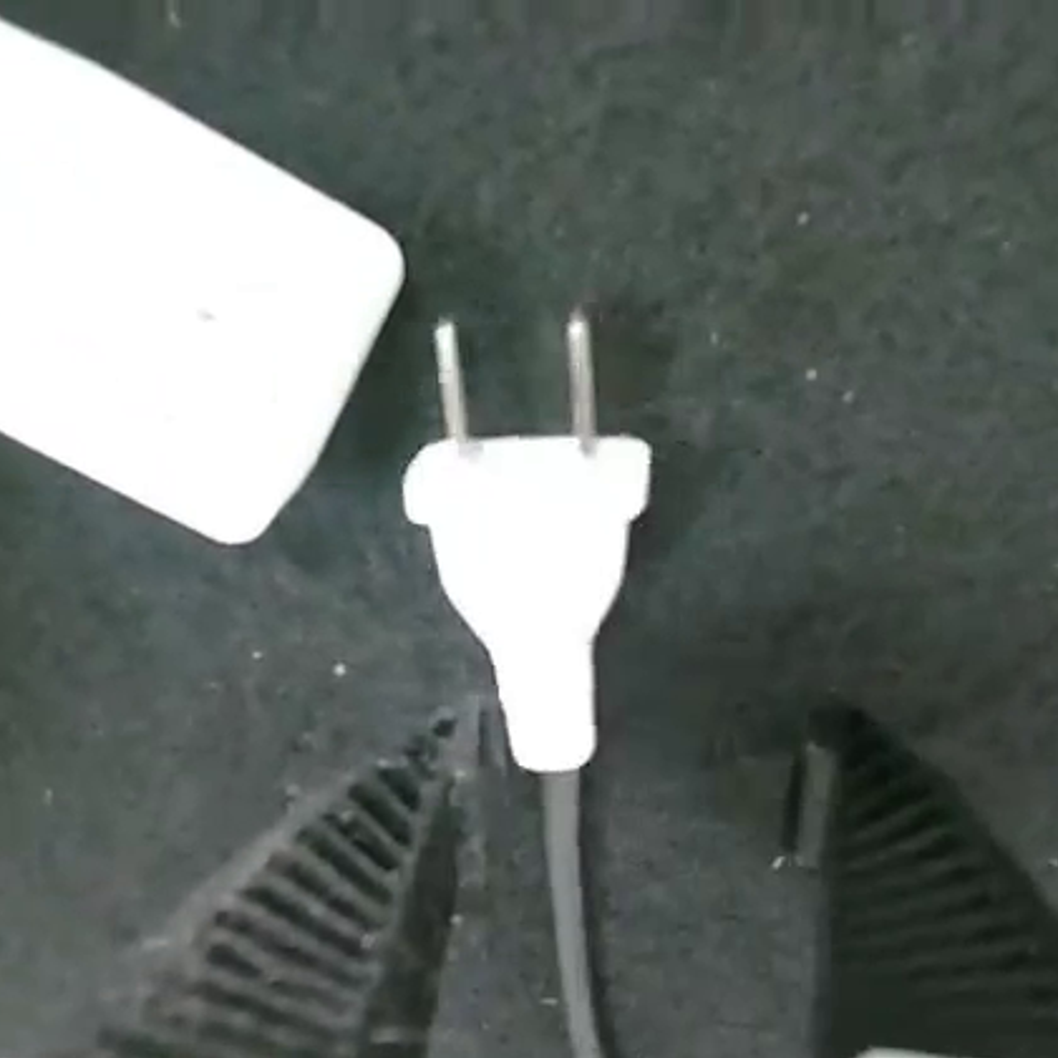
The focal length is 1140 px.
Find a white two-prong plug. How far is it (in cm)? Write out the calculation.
Pixel: (530, 515)
Edges: (406, 511), (626, 556)
Apparent span = √((626 - 406)² + (556 - 511)²) = 225 px
Physical span ≈ 2.3 cm
Distance = focal length × physical span / apparent span = 1140 × 2.3 / 225 = 11.7 cm
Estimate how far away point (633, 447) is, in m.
0.119
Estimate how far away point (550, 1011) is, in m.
0.165
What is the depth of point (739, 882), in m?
0.151
